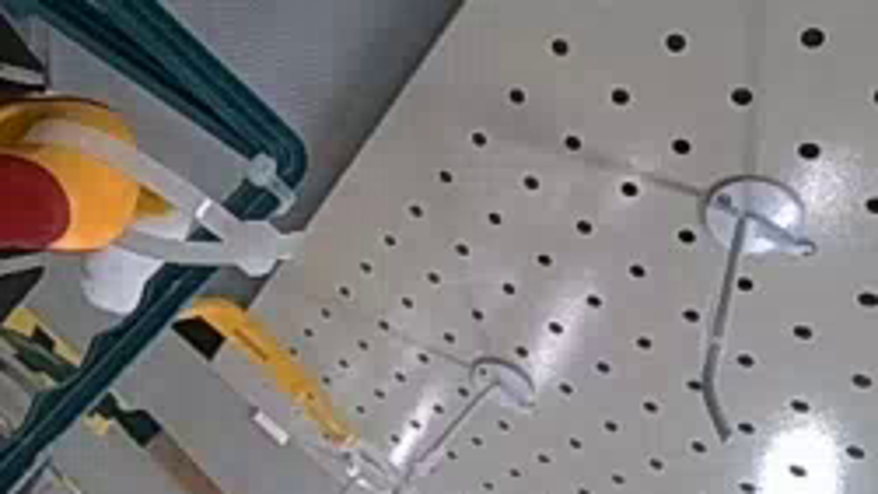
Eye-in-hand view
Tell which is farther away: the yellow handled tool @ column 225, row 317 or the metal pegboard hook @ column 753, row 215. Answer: the yellow handled tool
